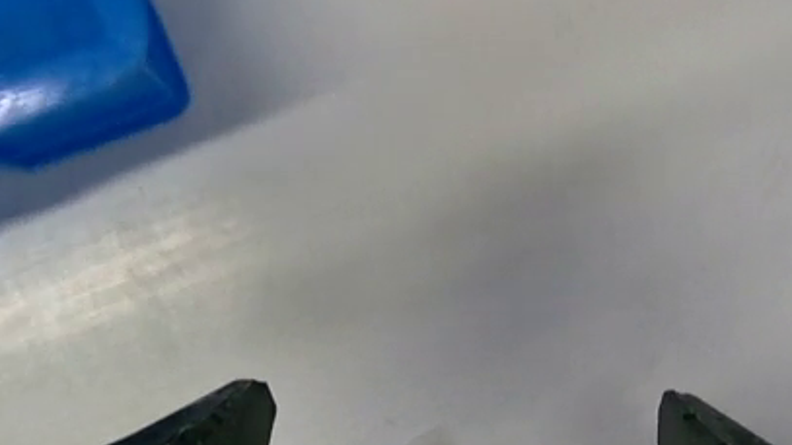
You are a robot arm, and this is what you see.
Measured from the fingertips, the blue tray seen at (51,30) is 18.4 cm away.
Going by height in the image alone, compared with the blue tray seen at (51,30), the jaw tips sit lower.
